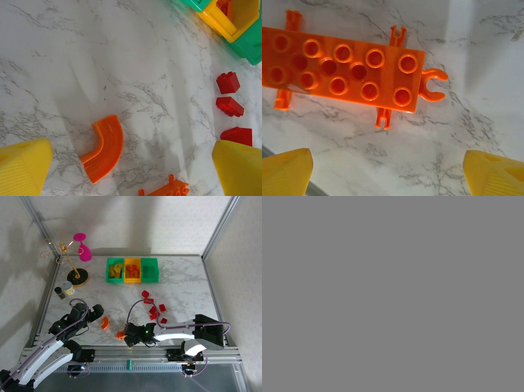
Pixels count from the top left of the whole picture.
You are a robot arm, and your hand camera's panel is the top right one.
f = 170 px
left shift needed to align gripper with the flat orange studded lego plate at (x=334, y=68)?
Yes.
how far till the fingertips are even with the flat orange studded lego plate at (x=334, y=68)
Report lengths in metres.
0.019 m.
